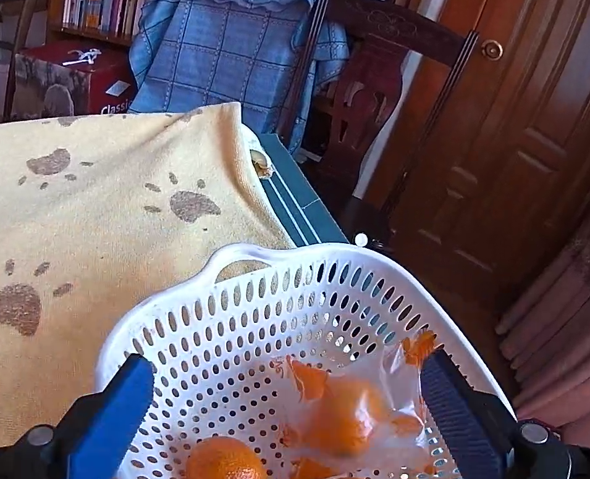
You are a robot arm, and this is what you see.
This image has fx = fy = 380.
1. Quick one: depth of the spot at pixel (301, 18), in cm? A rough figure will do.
86 centimetres
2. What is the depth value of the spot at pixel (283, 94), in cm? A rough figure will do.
99 centimetres
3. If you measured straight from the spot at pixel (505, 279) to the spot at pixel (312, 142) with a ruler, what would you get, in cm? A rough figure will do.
96 centimetres
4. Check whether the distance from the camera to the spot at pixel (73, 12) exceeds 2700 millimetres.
no
